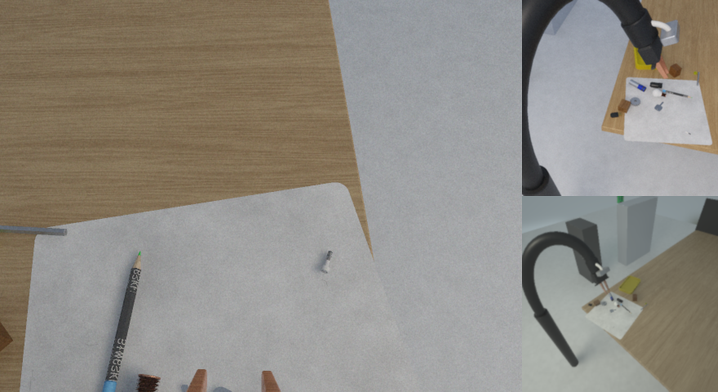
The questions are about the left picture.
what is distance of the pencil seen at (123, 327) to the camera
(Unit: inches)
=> 11.9 in.
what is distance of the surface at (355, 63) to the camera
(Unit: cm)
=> 180.4 cm.
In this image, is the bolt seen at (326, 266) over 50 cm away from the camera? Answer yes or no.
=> No.
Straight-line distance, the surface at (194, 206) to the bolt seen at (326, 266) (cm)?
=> 12.9 cm.
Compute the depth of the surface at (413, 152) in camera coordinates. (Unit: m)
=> 1.564 m.
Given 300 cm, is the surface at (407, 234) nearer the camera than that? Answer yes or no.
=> Yes.
